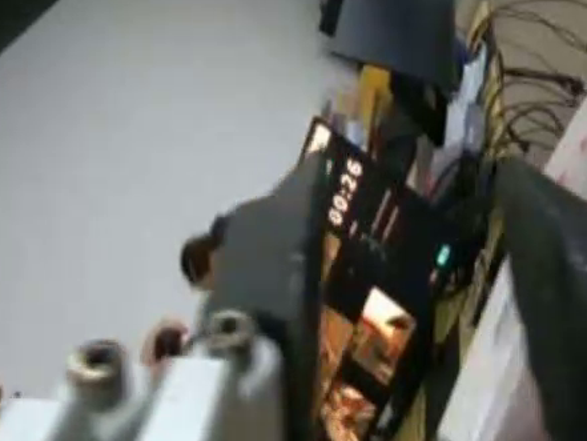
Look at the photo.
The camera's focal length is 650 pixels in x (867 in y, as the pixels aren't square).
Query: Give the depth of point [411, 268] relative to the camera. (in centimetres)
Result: 140.5
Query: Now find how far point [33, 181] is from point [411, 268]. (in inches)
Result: 132.1
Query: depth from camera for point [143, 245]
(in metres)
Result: 4.106
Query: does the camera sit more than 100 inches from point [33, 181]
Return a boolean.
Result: True
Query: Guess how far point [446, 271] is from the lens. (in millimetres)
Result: 1385
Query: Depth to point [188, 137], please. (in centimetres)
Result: 463.1
